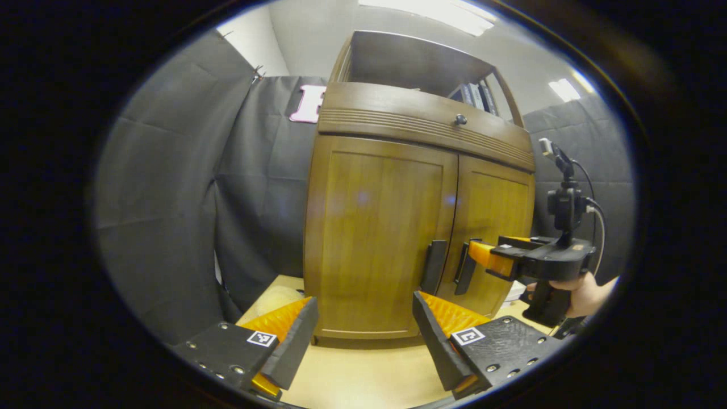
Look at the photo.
<question>Which is nearest the camera out of pixel (x=273, y=165) and the double-door shoe cabinet @ (x=392, y=226)?</question>
<answer>The double-door shoe cabinet @ (x=392, y=226)</answer>
<question>How far does pixel (x=374, y=267) lie from the point of view of this shot? Report lengths in cm.</question>
<answer>34.3 cm</answer>
<question>Pixel (x=424, y=174) is how far from the camera? Report lengths in cm.</question>
<answer>33.7 cm</answer>
<question>In the actual world, the double-door shoe cabinet @ (x=392, y=226) is how far from pixel (x=428, y=126)? Report lengths in cm.</question>
<answer>24.8 cm</answer>
<question>Pixel (x=428, y=126): less than 20 cm from camera?</question>
<answer>No</answer>
<question>Check whether the distance from the camera to pixel (x=412, y=210) is below 14 cm.</question>
<answer>No</answer>
<question>how far is it pixel (x=487, y=217) to pixel (x=424, y=174)
Report lengths in cm.</question>
<answer>20.0 cm</answer>
<question>What's the z-distance of pixel (x=393, y=176) from the camera? Report lengths in cm.</question>
<answer>33.2 cm</answer>
